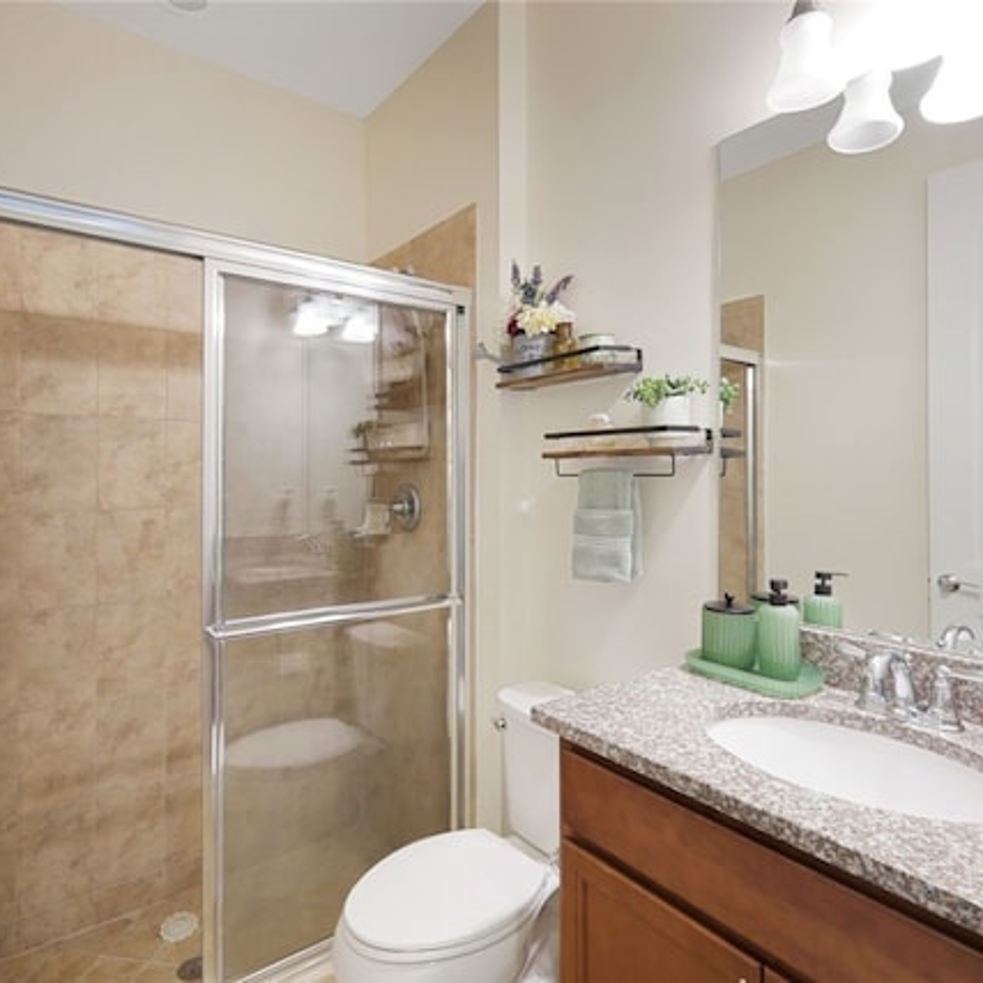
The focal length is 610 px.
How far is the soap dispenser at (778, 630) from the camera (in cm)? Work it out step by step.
Opposite edges: (778, 578), (778, 680)
Actual size ≈ 20.4 cm
Size in the image = 680 − 578 = 102 px
Distance from the camera = focal length × actual size ÷ size in the image = 610 × 20.4 ÷ 102 = 122.0 cm
